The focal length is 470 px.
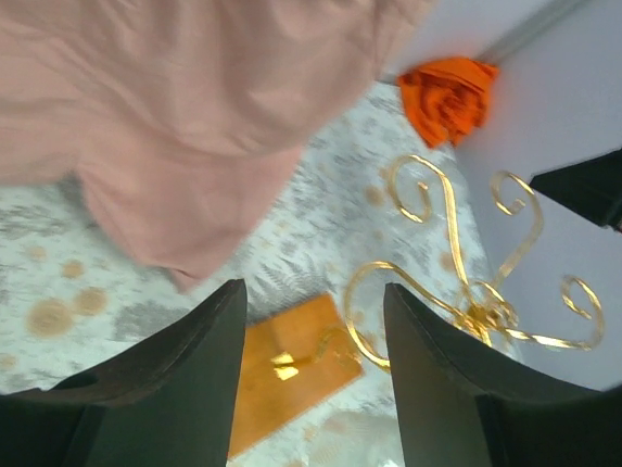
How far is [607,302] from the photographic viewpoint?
0.782 m

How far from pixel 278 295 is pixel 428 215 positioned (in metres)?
0.336

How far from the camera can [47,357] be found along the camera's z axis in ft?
1.505

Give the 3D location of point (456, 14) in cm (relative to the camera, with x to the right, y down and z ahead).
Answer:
(25.0, -37.6, 78.7)

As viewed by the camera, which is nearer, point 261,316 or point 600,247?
point 261,316

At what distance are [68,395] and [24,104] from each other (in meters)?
0.415

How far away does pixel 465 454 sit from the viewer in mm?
65

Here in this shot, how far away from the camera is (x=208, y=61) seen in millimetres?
403

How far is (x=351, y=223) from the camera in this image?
0.727 m

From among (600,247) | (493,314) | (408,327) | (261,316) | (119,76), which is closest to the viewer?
(408,327)

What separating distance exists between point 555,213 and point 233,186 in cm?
60.4

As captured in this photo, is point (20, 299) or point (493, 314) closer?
point (493, 314)

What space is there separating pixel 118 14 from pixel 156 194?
0.704ft

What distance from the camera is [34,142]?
429 millimetres

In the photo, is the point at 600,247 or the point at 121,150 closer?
the point at 121,150

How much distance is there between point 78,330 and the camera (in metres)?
0.480

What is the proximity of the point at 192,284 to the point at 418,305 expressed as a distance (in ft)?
1.485

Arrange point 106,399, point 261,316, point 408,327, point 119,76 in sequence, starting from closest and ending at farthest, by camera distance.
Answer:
point 106,399 → point 408,327 → point 119,76 → point 261,316

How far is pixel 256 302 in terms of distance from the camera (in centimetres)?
59.7

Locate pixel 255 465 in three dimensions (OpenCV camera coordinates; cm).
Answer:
(-6.3, 26.4, 53.1)

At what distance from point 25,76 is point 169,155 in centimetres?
16.7

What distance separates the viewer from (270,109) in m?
0.451

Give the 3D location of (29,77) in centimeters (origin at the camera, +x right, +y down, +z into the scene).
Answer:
(-22.9, -12.7, 38.2)
